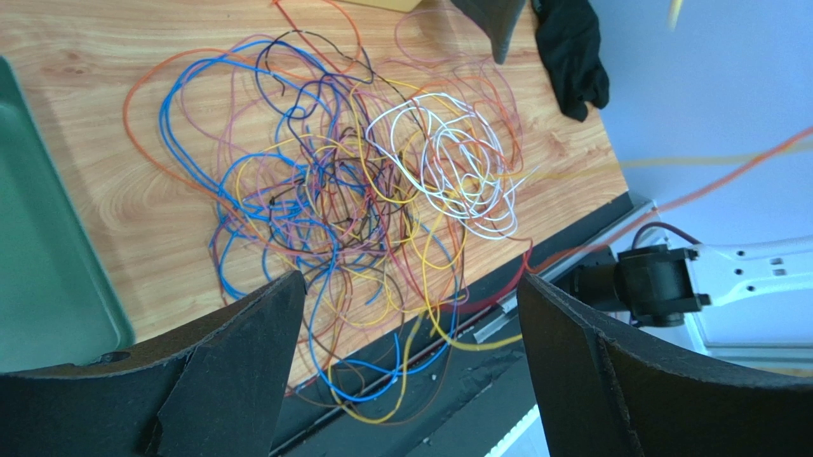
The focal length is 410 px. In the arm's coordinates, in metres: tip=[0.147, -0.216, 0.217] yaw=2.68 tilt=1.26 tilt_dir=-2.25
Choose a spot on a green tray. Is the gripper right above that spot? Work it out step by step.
Green tray: pixel (63, 318)
Where the gripper would land: (256, 325)
Error right in the picture ~ -0.115 m
Error up in the picture ~ -0.004 m
Picture right, in the arm's axes = (cos(yaw), sin(yaw)) = (cos(2.68), sin(2.68)) = (-0.895, 0.445)
Picture up, in the arm's axes = (-sin(yaw), cos(yaw)) = (-0.445, -0.895)
Move = error right * picture right + error up * picture up = -0.115 * (-0.895, 0.445) + (-0.004) * (-0.445, -0.895) = (0.105, -0.048) m
New position = tip + move = (0.147, -0.216) + (0.105, -0.048) = (0.252, -0.264) m
Length of the move = sqrt(0.105**2 + (-0.048)**2) = 0.115 m
Lined up (within 0.02 m)? 0.115 >= 0.02, so no
